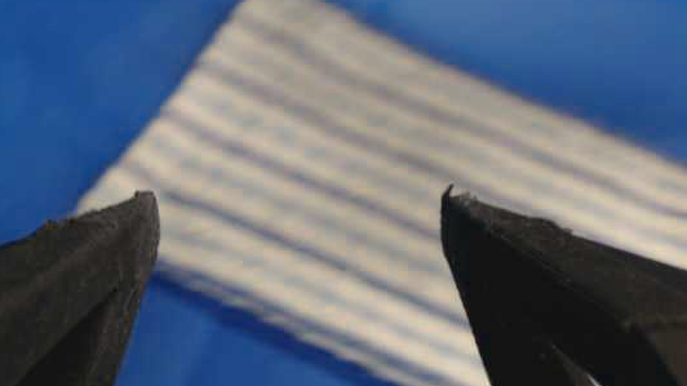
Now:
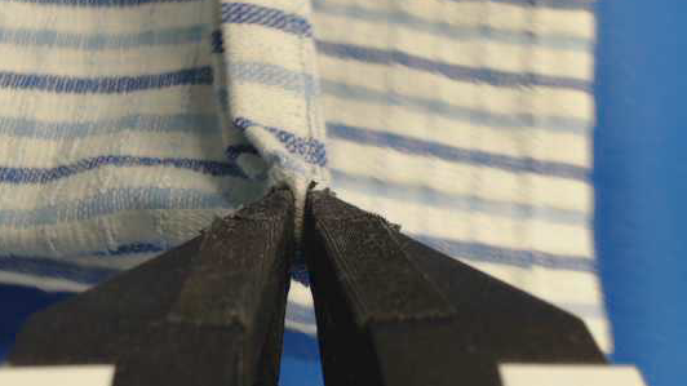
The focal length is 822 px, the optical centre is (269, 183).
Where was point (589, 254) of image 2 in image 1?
out of view
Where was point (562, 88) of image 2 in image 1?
out of view
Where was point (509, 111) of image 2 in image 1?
out of view
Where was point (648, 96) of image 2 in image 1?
out of view
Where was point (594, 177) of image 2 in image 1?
out of view
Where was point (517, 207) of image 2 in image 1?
out of view
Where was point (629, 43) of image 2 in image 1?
out of view
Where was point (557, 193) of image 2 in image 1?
out of view
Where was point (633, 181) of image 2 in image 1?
out of view
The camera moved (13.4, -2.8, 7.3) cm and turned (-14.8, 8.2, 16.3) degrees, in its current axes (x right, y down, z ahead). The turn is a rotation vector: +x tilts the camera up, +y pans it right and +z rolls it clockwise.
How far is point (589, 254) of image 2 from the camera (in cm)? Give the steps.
In image 1: out of view, so can't triangulate
Depth by eye: about 22.3 cm
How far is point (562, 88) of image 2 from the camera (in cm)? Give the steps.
In image 1: out of view, so can't triangulate
Depth by eye: about 23.9 cm
